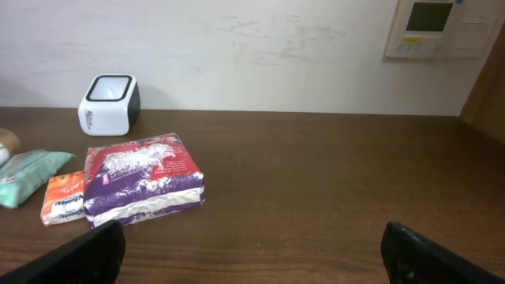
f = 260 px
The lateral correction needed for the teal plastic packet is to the left.
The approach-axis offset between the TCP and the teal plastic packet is twenty-two centimetres.
